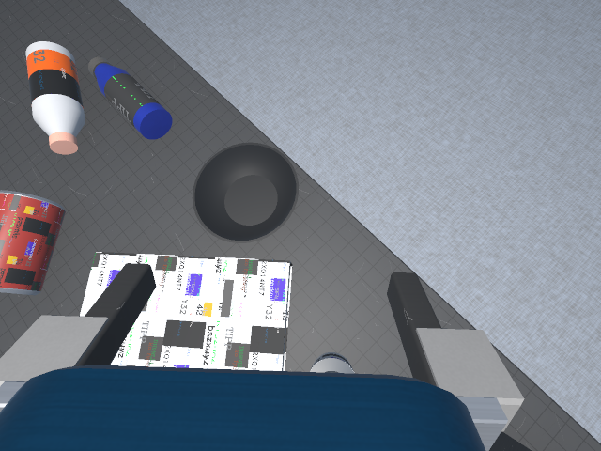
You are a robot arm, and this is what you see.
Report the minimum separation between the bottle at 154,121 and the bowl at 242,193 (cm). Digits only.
9.8
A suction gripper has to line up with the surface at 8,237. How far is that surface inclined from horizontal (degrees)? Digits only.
37
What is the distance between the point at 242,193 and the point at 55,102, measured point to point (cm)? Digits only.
26.7
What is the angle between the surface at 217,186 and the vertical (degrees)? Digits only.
48
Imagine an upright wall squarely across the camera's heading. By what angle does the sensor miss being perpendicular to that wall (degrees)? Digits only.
17
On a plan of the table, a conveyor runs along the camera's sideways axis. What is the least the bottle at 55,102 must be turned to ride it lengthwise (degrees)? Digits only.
70
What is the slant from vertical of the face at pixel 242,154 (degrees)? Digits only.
35
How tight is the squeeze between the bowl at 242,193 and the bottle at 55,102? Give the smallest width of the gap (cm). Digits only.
18.1
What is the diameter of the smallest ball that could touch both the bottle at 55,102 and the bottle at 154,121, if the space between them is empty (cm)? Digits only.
2.1
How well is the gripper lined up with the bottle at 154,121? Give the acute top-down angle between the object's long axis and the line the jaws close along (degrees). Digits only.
44
